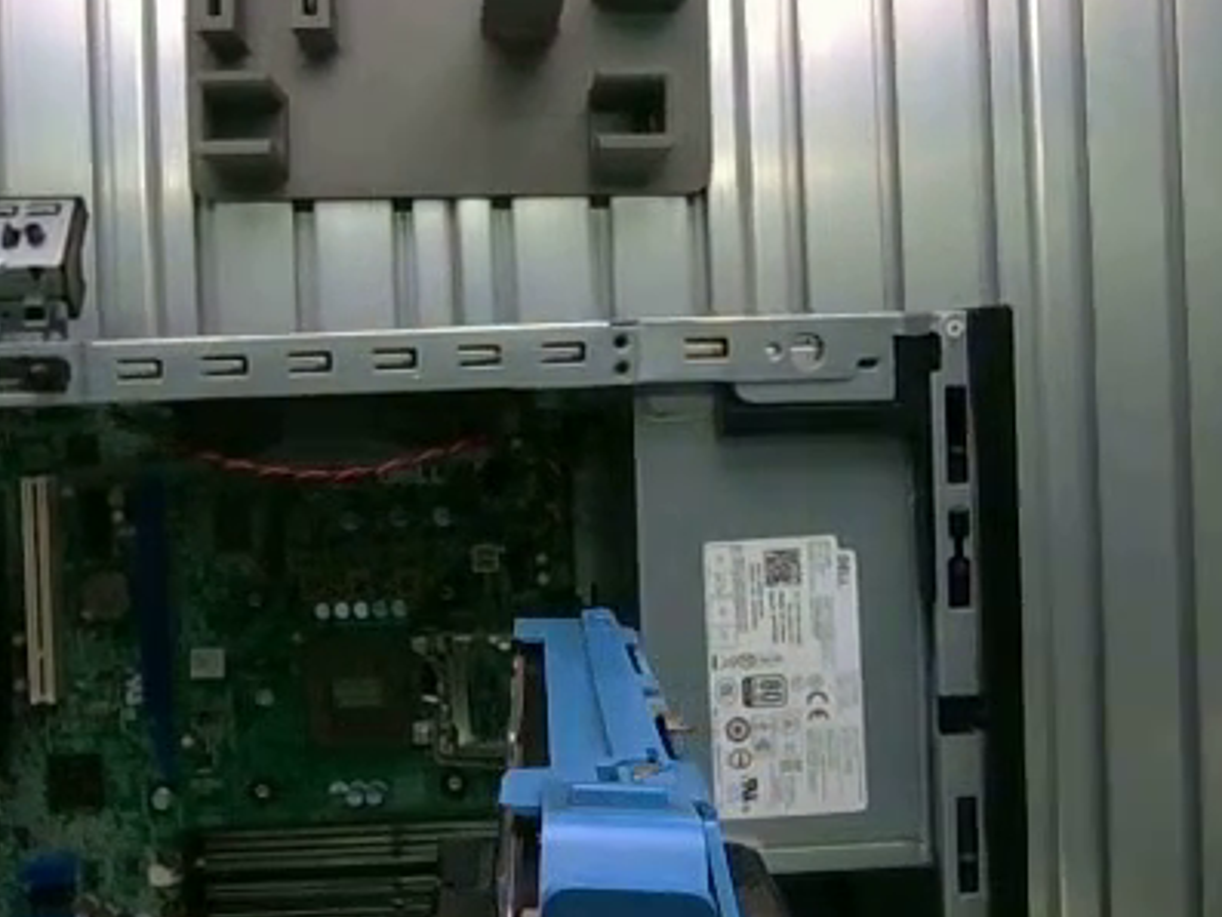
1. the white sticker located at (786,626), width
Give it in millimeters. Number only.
41
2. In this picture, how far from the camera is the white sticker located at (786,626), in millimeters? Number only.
337
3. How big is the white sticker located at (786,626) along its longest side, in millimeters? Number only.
76
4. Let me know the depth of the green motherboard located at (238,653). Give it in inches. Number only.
18.6
